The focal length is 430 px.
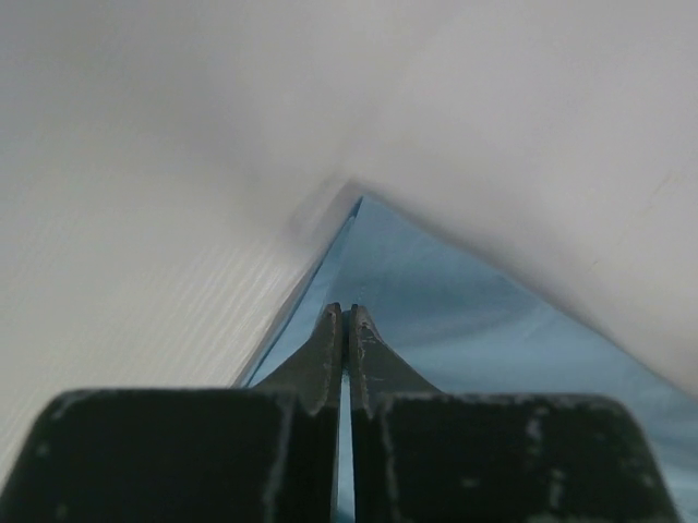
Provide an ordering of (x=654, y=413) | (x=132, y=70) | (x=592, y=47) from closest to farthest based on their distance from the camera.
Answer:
(x=132, y=70)
(x=592, y=47)
(x=654, y=413)

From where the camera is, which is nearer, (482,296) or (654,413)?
(482,296)

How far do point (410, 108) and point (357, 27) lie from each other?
41 mm

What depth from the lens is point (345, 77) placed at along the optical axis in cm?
18.8

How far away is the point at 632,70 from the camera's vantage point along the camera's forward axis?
20.7 centimetres

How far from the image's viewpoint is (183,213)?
189 millimetres

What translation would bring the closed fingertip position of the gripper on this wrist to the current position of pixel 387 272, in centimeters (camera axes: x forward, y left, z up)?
(4.9, -1.9, 1.2)

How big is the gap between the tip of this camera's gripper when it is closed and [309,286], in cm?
5.7

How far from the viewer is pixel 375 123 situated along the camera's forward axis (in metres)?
0.19

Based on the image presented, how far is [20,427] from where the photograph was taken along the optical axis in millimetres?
199

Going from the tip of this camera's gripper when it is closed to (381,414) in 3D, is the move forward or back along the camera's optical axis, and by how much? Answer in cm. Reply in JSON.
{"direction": "back", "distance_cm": 11.3}

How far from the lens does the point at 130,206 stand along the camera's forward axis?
7.30 inches

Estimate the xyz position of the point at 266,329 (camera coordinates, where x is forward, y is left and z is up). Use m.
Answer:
(0.207, 0.041, -0.034)

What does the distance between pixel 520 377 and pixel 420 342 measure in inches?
2.40

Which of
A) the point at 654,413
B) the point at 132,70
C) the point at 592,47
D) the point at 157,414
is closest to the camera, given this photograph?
the point at 157,414

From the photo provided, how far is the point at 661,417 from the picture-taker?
0.791 ft

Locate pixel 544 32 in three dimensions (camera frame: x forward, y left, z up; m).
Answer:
(0.196, -0.091, 0.107)

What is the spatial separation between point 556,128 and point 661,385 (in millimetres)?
164

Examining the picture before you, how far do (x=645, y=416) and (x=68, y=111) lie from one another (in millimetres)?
329

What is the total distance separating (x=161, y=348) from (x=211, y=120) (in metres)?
0.11

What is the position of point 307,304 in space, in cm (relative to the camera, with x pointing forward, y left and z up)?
(20.4, 2.1, -2.1)

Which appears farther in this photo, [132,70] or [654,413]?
[654,413]

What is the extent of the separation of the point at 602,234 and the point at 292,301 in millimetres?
166

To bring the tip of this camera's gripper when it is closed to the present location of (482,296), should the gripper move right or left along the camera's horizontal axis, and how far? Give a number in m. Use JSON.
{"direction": "right", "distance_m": 0.065}

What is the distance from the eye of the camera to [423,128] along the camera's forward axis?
0.20m

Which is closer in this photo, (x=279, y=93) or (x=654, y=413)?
(x=279, y=93)

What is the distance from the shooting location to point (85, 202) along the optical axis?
0.598 ft
